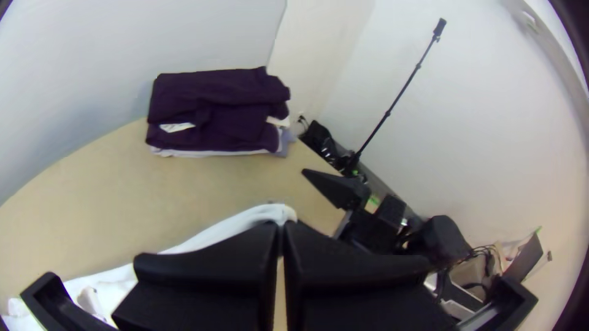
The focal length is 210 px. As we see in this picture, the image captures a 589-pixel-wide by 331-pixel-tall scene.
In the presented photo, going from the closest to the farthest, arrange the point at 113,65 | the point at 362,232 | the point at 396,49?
the point at 362,232
the point at 113,65
the point at 396,49

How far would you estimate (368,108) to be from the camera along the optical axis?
1.597 meters

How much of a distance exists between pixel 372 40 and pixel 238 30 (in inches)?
46.84

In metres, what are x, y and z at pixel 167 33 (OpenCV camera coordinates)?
(-0.326, -0.398, 0.459)

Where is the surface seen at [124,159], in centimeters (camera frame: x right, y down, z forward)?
(-34.8, -2.2, 38.4)

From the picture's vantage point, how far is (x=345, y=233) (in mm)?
232

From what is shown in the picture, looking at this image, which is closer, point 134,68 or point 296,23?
point 134,68

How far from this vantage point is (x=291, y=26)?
32.03 inches

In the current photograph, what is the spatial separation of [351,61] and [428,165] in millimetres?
1069

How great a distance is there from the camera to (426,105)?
1266 mm

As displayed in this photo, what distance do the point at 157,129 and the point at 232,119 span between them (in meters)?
0.156

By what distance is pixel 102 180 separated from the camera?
33.3 cm

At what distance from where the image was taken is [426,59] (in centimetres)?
110.9

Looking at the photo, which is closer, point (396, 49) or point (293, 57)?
point (293, 57)

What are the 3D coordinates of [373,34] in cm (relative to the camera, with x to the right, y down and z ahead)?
(72.5, -103.9, 126.8)

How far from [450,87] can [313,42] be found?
106.5 cm

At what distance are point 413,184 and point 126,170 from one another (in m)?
1.968

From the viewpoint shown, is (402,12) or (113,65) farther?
(402,12)

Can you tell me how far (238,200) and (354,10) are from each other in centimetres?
138.8

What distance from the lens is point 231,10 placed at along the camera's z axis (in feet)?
1.824

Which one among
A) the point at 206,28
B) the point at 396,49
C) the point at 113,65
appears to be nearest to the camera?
the point at 113,65

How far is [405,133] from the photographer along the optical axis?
58.48 inches

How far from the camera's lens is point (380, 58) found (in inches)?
52.50
